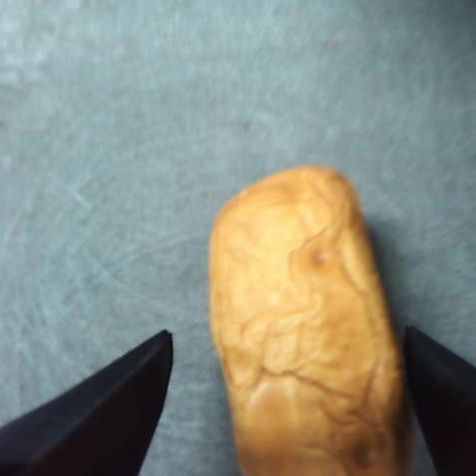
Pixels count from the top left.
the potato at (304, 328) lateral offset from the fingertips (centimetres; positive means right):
+0.3
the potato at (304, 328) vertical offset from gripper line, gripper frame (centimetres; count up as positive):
+1.4
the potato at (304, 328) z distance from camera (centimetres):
10.5
